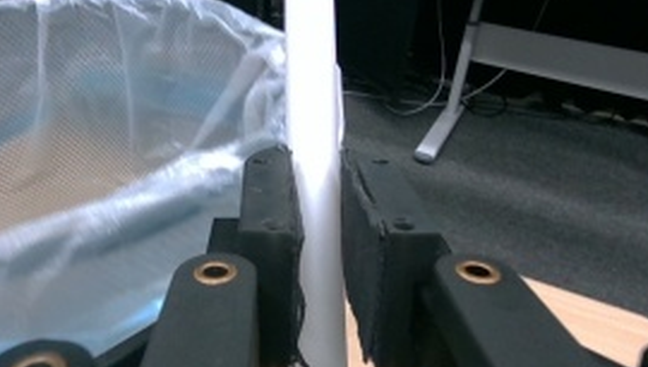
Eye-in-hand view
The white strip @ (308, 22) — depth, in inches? 4.5 inches.
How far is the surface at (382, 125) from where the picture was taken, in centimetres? 205.9 centimetres.
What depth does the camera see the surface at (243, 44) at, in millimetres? 283 millimetres.
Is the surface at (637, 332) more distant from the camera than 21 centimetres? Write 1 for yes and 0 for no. 1
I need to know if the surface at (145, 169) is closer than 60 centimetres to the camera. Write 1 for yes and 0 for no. 1
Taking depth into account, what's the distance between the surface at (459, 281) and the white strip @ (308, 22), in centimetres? 7.0 centimetres.
